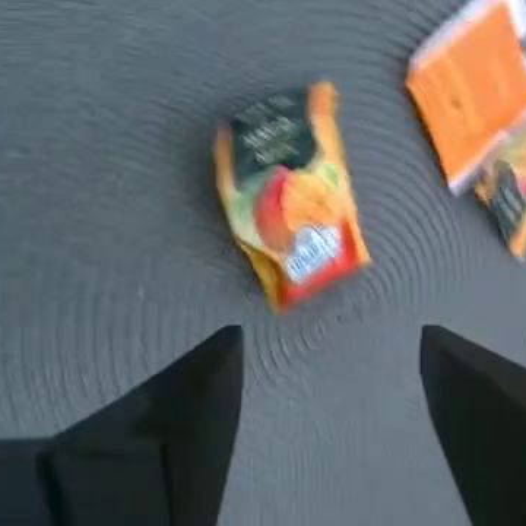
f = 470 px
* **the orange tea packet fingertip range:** 69 mm
